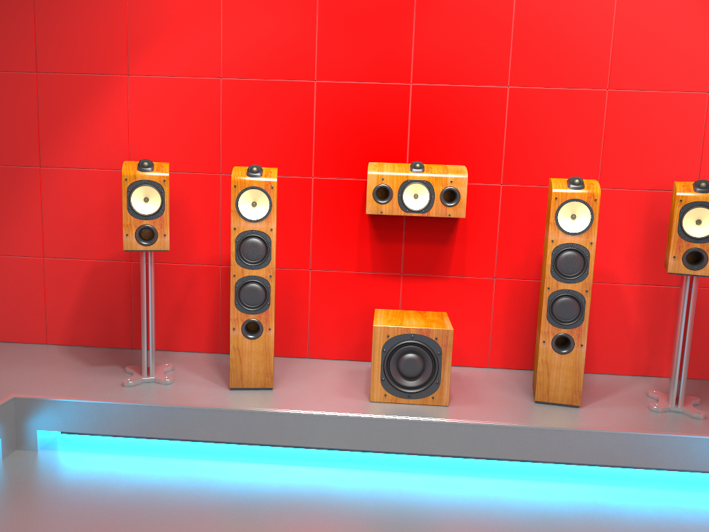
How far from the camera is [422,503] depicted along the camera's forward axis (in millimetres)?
2420

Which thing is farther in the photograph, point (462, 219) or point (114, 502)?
point (462, 219)

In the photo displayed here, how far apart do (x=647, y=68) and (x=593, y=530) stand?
87.6 inches

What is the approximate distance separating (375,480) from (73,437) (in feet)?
4.75

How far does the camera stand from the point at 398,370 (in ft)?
9.14

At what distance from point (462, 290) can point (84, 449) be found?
79.1 inches

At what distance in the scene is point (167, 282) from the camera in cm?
341

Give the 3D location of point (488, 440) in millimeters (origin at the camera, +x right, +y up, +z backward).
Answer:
(570, -743, -2610)

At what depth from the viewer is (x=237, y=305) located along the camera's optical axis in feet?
9.27

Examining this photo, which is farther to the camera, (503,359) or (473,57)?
(503,359)

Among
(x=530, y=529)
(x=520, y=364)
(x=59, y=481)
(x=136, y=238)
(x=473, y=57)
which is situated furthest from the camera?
(x=520, y=364)

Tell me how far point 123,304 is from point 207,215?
71 cm

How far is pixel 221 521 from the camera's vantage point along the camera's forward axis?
2250 mm

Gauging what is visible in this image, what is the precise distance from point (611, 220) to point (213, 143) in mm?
2146

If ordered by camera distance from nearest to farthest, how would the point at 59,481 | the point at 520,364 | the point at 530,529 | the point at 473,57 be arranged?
the point at 530,529 → the point at 59,481 → the point at 473,57 → the point at 520,364

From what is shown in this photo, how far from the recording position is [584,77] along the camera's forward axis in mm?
3129

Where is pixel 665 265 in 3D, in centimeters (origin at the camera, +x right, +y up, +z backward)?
(145, 0, -287)

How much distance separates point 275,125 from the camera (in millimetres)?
3253

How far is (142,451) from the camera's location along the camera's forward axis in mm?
2773

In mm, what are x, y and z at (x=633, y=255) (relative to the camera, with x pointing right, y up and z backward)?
(1475, 53, -3242)

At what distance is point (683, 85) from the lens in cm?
311

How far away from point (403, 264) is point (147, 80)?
168 centimetres
